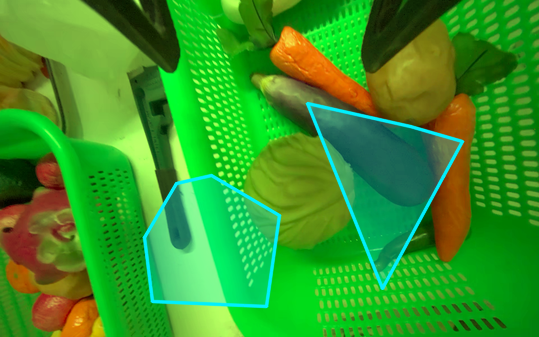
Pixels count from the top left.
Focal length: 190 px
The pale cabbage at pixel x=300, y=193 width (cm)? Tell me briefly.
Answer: 8.9cm wide.
